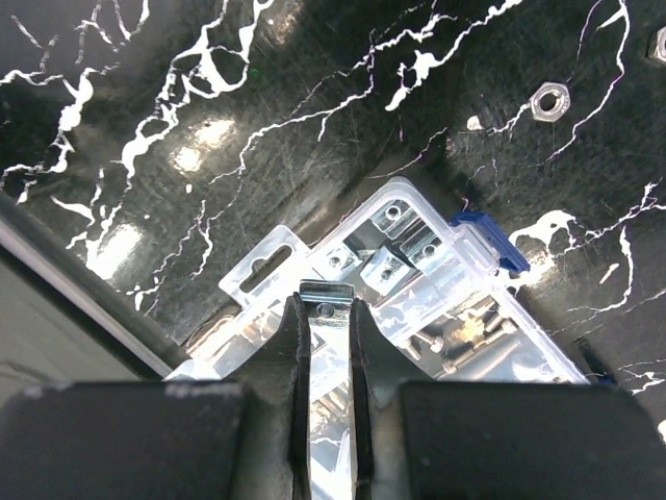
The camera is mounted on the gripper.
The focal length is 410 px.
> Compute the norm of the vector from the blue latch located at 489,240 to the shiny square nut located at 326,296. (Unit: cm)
Around 6.1 centimetres, point to point.
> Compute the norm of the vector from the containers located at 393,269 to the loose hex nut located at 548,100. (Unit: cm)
Around 9.4 centimetres, point to point.
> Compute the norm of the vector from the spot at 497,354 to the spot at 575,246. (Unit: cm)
Around 6.2 centimetres, point to point.
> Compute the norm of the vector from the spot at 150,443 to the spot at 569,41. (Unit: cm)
Around 18.1 centimetres, point to point.
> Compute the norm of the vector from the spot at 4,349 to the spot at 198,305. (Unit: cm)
Around 14.2 centimetres, point to point.
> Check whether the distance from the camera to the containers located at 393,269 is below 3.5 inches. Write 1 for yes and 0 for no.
0
